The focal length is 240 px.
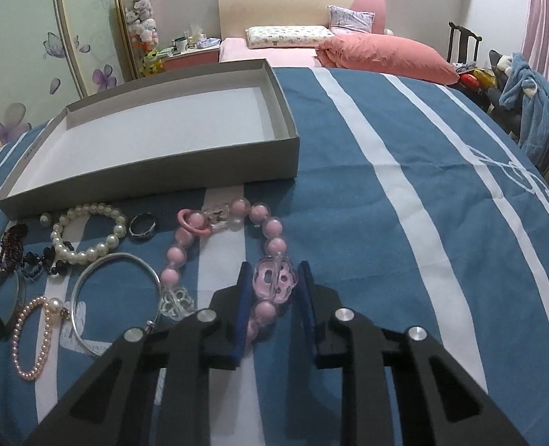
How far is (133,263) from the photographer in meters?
0.133

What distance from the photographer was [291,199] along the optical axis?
0.161m

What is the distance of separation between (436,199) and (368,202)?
6.3 centimetres

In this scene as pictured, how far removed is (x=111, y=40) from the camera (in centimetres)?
117.4

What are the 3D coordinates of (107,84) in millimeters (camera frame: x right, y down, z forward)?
(-1268, -1026, 1284)

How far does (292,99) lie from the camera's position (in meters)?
0.255

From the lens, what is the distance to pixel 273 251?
0.131 meters

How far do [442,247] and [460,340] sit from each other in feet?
0.212

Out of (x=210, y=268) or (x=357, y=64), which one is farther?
(x=357, y=64)

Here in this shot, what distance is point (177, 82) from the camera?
0.265m

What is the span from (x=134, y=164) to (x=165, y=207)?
0.038m

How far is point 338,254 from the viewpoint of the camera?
0.446 feet

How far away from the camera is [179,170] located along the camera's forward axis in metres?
0.148

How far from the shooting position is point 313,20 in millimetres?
1501

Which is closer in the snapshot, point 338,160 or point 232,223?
point 232,223

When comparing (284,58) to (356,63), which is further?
(284,58)

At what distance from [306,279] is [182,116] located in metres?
0.225

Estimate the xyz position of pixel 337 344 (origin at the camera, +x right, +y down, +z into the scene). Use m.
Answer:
(0.019, 0.037, 0.066)

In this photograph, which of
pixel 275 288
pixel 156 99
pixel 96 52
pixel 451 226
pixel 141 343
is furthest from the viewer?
pixel 96 52

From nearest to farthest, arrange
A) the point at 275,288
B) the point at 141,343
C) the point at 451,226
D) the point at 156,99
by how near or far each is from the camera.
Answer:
the point at 141,343 → the point at 275,288 → the point at 451,226 → the point at 156,99

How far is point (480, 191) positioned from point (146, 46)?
2233mm

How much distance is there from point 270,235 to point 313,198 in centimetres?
4.3

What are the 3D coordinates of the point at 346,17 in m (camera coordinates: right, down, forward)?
(0.605, -1.689, 1.408)
